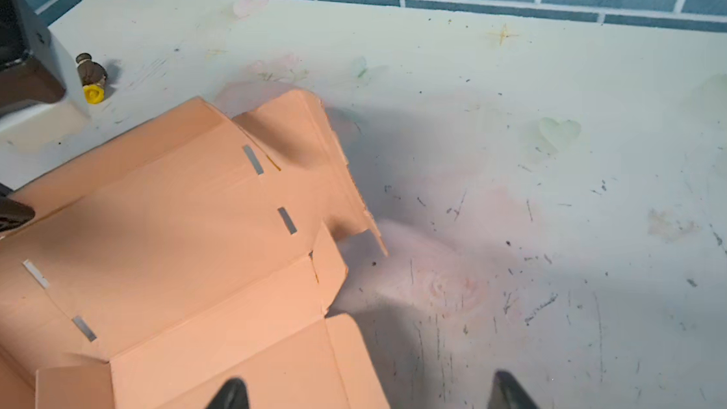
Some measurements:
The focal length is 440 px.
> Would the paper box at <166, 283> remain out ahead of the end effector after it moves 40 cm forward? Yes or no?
no
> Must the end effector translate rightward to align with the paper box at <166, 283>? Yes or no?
no
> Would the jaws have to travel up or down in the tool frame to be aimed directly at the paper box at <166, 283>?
down
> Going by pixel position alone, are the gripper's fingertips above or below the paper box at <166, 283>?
below
